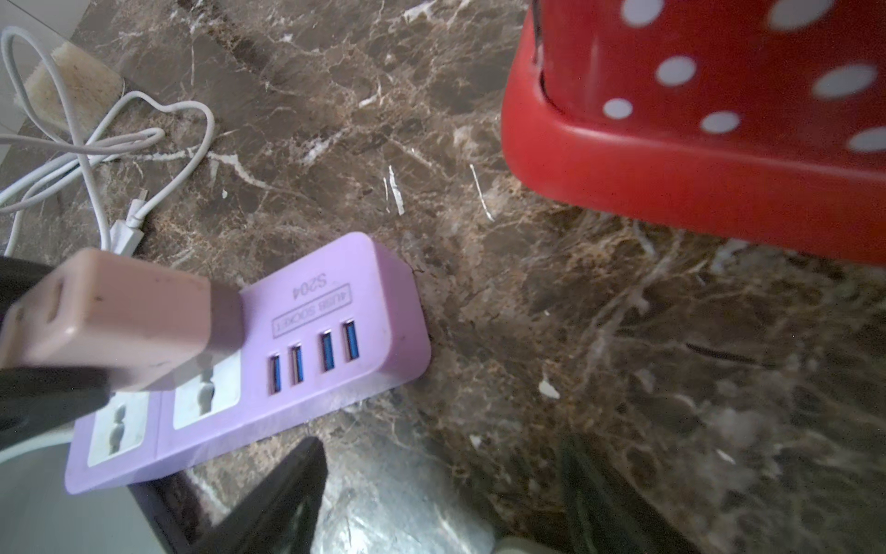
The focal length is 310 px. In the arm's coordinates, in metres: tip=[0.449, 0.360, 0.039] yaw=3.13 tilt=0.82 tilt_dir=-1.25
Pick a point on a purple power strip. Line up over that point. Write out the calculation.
Purple power strip: pixel (337, 343)
Where the gripper would land: (461, 439)
Gap right in the picture ≈ -0.033 m
Gap up in the picture ≈ 0.030 m
Picture right, in the arm's axes = (cos(yaw), sin(yaw)) = (cos(3.13), sin(3.13)) = (-1.000, 0.012)
Picture up, in the arm's axes = (-sin(yaw), cos(yaw)) = (-0.012, -1.000)
Move = gap right × picture right + gap up × picture up = -0.033 × (-1.000, 0.012) + 0.030 × (-0.012, -1.000) = (0.033, -0.030) m
New position = tip + move = (0.449, 0.360) + (0.033, -0.030) = (0.482, 0.330) m
Length of the move = √(0.033² + (-0.030)²) = 0.045 m
Lined up already (within 0.02 m)? 0.045 ≥ 0.02, so no
